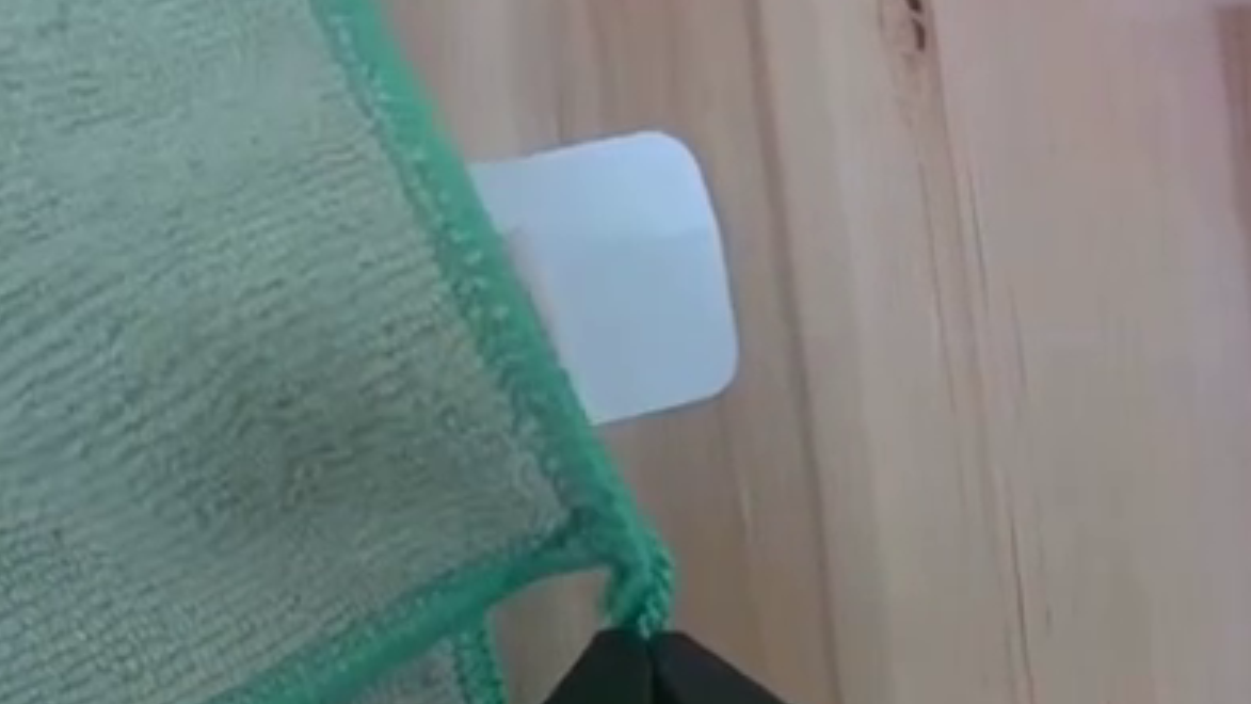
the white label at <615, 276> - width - 0.026 m.
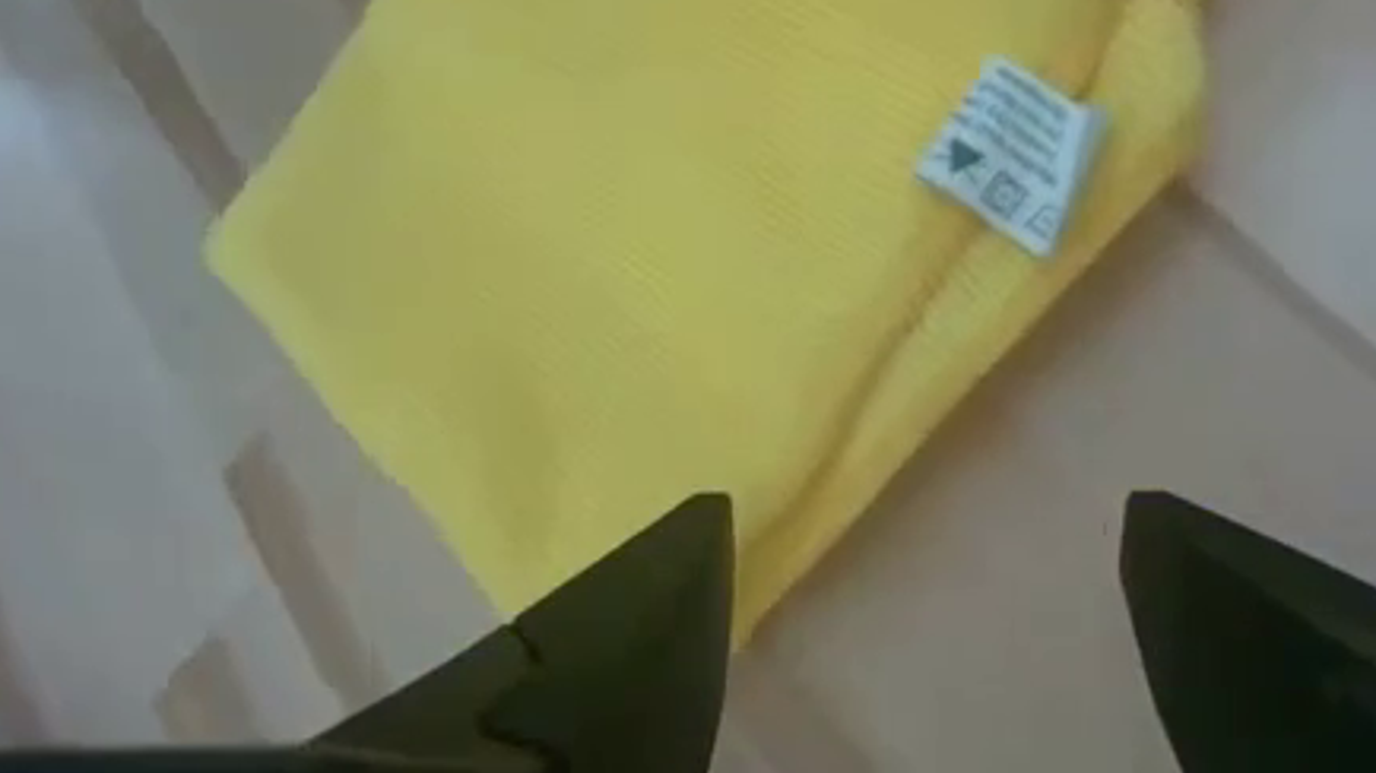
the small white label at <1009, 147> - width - 0.021 m.
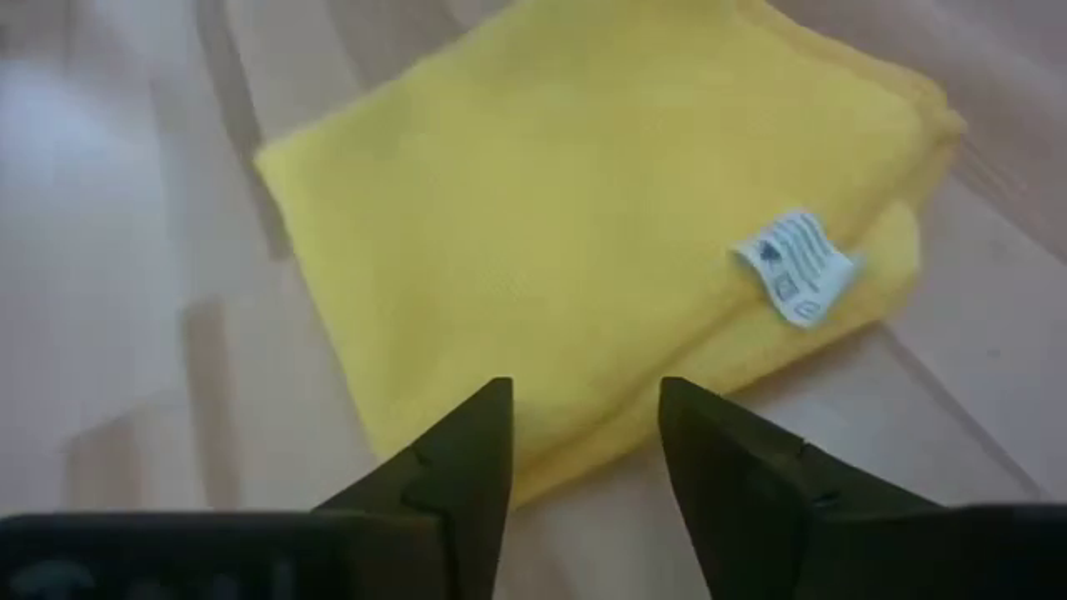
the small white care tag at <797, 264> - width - 0.024 m.
